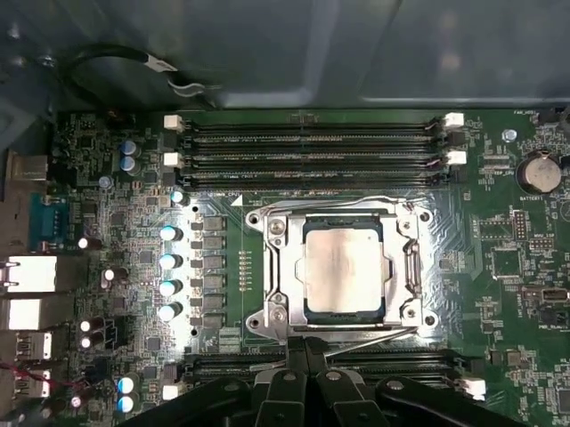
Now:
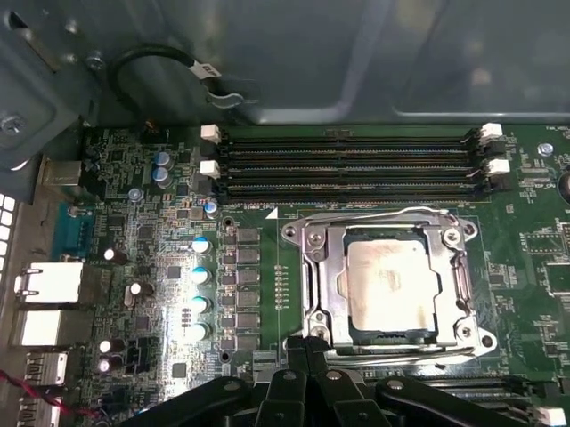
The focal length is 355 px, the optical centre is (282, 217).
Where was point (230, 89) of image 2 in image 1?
[192, 76]
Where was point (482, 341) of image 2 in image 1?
[425, 320]
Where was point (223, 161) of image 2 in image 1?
[186, 152]
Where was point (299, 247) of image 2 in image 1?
[262, 234]
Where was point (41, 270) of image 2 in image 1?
[18, 263]
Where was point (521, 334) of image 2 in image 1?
[462, 313]
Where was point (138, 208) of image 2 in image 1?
[109, 196]
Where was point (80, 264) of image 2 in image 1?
[54, 257]
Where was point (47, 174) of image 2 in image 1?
[15, 169]
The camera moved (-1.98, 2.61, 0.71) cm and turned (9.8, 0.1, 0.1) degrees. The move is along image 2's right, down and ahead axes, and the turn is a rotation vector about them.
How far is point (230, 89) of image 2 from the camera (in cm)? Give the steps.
Match in image 1: (192, 76)
Lens distortion: small
Without the rotation = (192, 76) rotated by (-9.8, -0.1, -0.1) degrees = (196, 143)
Disparity in y = 143 - 89 = 54 px
Pixels from centre = 143 - 217 = -74 px
Depth = (focal length · move down - pixels from centre · move ahead) / disparity = (355 · 2.61 - (-74) · 0.71) / 54 = (926.55 - (-52.54)) / 54 = 979.09 / 54 = 18.1 cm
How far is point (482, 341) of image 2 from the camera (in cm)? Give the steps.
Match in image 1: (425, 320)
Lens distortion: small
Without the rotation = (425, 320) rotated by (-9.8, -0.1, -0.1) degrees = (434, 390)
Disparity in y = 390 - 341 = 49 px
Pixels from centre = 390 - 217 = 173 px
Depth = (focal length · move down - pixels from centre · move ahead) / disparity = (355 · 2.61 - 173 · 0.71) / 49 = (926.55 - 122.83) / 49 = 803.72 / 49 = 16.4 cm
